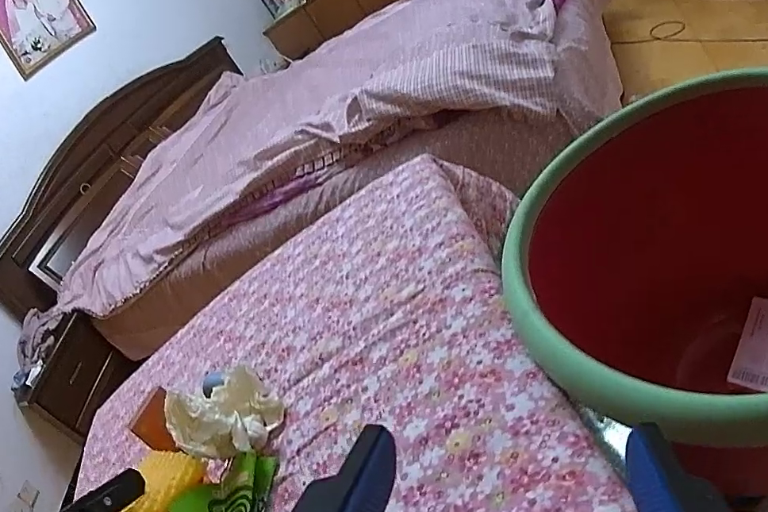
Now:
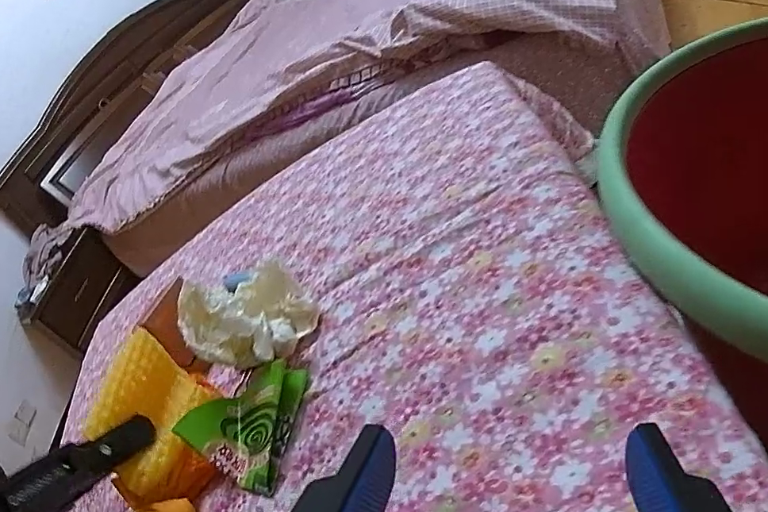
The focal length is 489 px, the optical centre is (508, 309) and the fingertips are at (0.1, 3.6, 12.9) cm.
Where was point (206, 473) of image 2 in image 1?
out of view
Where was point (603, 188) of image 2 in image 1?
[505, 290]
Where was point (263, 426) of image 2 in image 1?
[242, 505]
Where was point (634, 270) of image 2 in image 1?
[532, 359]
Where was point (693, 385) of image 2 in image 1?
[574, 458]
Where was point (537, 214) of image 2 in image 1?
[454, 313]
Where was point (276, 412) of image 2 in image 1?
[252, 493]
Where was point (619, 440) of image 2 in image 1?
[512, 507]
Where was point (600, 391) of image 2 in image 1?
[498, 468]
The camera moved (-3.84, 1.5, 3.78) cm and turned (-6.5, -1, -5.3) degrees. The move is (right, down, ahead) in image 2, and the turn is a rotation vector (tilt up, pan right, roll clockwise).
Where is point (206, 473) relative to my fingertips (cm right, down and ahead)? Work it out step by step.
In image 1: out of view, so can't triangulate
Depth ≈ 21.6 cm
Right of the camera ≈ -16.3 cm
Down from the camera ≈ 8.8 cm
From the fingertips = (right, down, depth) - fingertips = (-16.3, 8.8, 21.6) - (0.1, 3.6, 12.9) = (-16.4, 5.2, 8.7) cm
Between the fingers? no
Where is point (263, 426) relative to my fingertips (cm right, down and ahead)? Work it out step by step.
In image 1: (242, 505)
Lens distortion: too large to triangulate
Depth ≈ 21.2 cm
Right of the camera ≈ -11.9 cm
Down from the camera ≈ 5.7 cm
From the fingertips = (right, down, depth) - fingertips = (-11.9, 5.7, 21.2) - (0.1, 3.6, 12.9) = (-12.0, 2.1, 8.3) cm
Between the fingers? no
